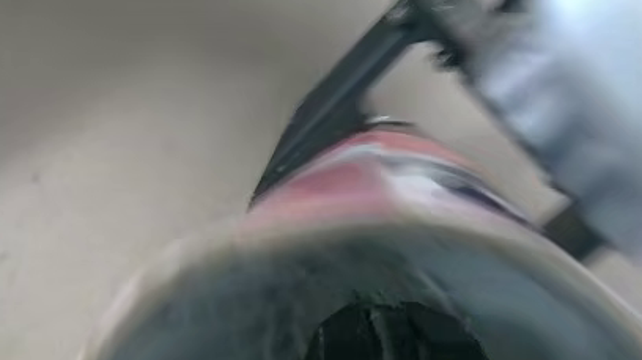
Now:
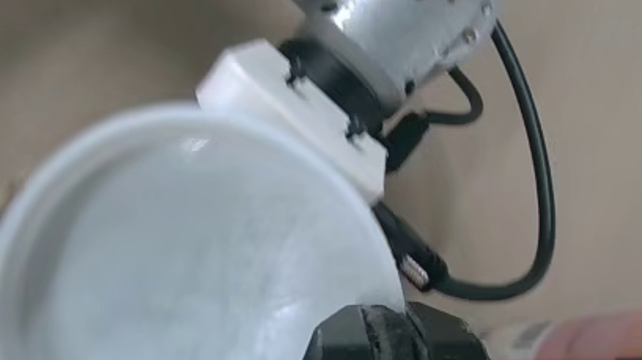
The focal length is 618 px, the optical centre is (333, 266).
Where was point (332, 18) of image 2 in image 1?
moved
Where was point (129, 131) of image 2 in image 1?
moved
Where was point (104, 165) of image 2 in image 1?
moved
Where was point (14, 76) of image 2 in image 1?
out of view
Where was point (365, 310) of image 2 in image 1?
on the gripper
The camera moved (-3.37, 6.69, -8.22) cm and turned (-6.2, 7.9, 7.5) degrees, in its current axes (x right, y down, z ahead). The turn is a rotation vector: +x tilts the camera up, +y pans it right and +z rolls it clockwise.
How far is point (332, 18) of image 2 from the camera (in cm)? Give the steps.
Same point in image 1: it moved, so can't triangulate
Depth ≈ 17.5 cm
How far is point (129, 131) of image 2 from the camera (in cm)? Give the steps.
Same point in image 1: it moved, so can't triangulate
Depth ≈ 9.5 cm
